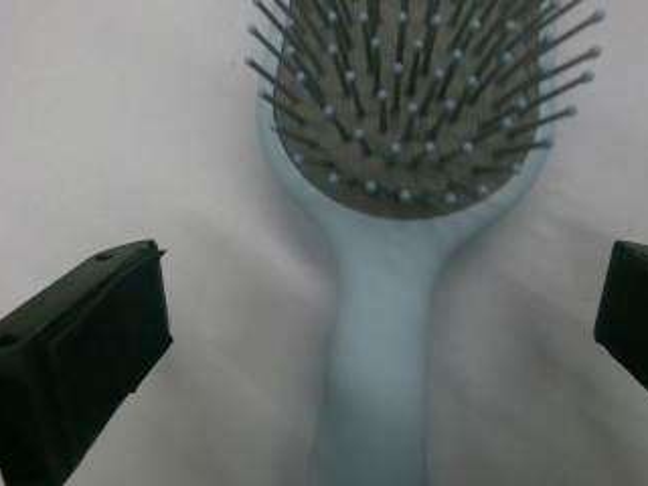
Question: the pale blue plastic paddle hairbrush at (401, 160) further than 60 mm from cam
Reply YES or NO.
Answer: YES.

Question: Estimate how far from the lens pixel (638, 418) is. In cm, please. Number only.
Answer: 10.1

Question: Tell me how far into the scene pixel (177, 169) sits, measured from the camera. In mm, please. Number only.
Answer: 125

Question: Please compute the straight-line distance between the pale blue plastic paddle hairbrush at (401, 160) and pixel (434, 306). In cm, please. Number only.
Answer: 3.9

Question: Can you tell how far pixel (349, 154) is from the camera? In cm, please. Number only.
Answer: 9.7

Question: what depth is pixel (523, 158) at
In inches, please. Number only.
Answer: 3.7

